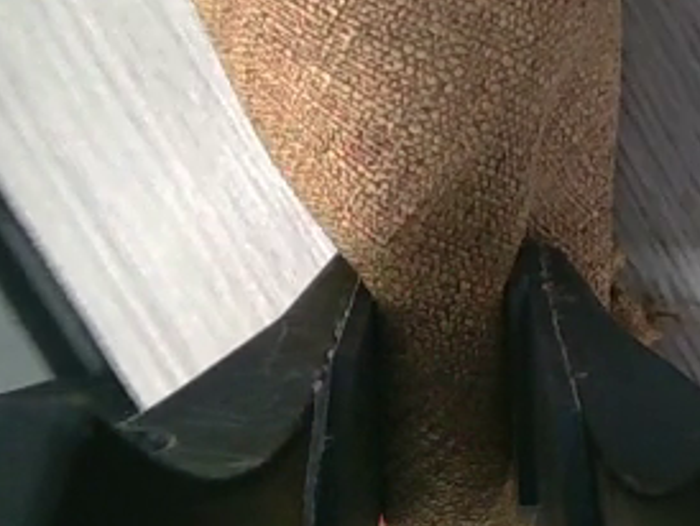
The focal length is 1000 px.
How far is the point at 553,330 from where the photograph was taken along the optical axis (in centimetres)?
10.4

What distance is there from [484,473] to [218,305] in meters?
0.127

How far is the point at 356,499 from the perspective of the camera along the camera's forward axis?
0.089 meters

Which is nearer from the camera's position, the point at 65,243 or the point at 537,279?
the point at 537,279

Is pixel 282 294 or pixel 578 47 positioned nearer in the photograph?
pixel 578 47

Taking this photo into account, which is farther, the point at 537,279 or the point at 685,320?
the point at 685,320

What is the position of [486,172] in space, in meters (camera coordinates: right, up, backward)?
(0.015, 0.010, -0.109)

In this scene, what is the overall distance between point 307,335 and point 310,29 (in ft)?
0.102

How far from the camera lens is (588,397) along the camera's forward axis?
86 millimetres

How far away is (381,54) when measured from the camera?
0.332ft

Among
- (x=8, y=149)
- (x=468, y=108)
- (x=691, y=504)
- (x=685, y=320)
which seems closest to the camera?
(x=691, y=504)

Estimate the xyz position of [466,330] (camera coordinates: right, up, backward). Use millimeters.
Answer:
(14, -8, -118)

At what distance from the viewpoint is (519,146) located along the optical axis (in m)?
0.110

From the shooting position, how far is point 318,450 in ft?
0.243

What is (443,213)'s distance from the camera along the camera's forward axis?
11.0 cm

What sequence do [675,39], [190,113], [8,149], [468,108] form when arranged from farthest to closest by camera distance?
1. [8,149]
2. [190,113]
3. [675,39]
4. [468,108]

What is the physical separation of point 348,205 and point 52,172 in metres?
0.168

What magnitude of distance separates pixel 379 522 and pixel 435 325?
0.074ft

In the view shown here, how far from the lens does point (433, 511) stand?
12.6 centimetres

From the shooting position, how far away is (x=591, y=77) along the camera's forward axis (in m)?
0.121

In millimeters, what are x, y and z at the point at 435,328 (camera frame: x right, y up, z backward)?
(10, -7, -117)

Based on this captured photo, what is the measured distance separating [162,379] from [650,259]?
0.532 feet
